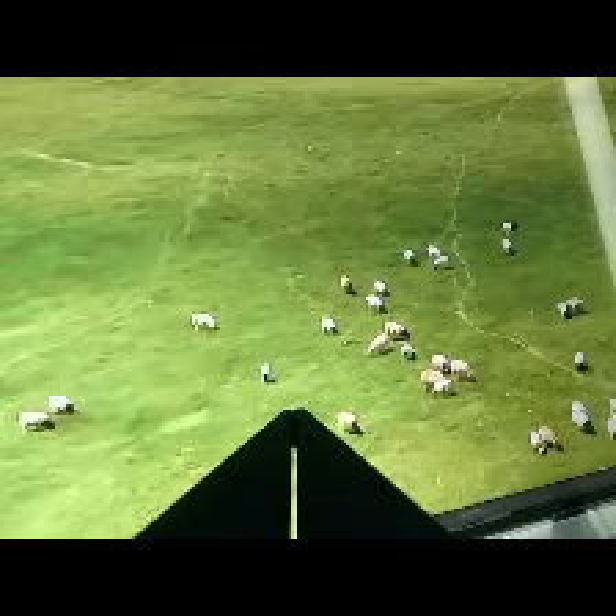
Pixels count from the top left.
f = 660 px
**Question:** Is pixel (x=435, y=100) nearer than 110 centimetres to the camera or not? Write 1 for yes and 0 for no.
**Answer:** 1

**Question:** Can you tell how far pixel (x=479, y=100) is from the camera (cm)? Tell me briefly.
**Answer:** Roughly 52.7 centimetres.

